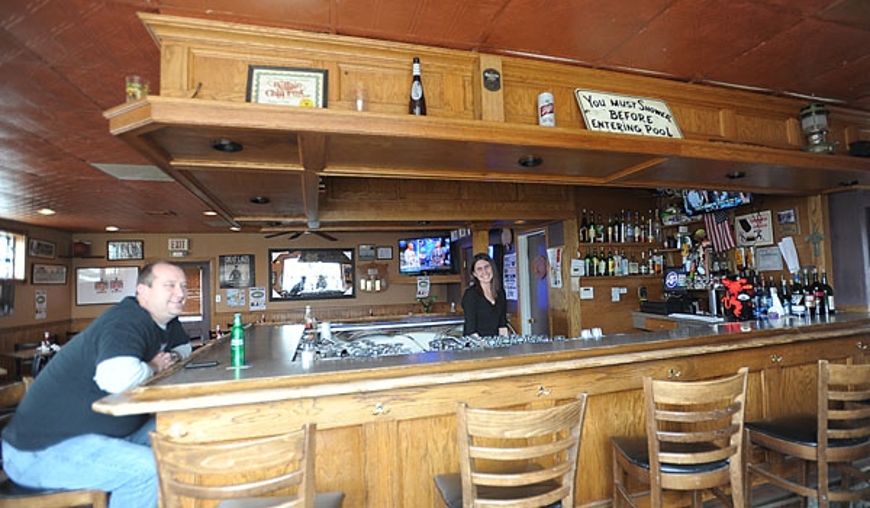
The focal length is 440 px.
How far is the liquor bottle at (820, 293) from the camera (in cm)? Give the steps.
Edges: (817, 270), (826, 315)
True span: about 35.8 cm
Span in the image = sqrt((826 - 817)^2 + (315 - 270)^2) = 46 px
Distance from the camera = focal length * true span / span in the image = 440 * 35.8 / 46 = 342.4 cm
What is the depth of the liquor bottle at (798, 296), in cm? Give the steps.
Edges: (795, 274), (798, 313)
True span: about 33.2 cm
Span in the image = sqrt((798 - 795)^2 + (313 - 274)^2) = 39 px
Distance from the camera = focal length * true span / span in the image = 440 * 33.2 / 39 = 374.6 cm
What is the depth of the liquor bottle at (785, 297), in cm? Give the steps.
Edges: (783, 275), (789, 315)
True span: about 34.1 cm
Span in the image = sqrt((789 - 783)^2 + (315 - 275)^2) = 40 px
Distance from the camera = focal length * true span / span in the image = 440 * 34.1 / 40 = 375.1 cm
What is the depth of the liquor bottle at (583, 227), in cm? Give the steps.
Edges: (584, 209), (584, 242)
True span: about 38.0 cm
Span in the image = 242 - 209 = 33 px
Distance from the camera = focal length * true span / span in the image = 440 * 38.0 / 33 = 506.7 cm
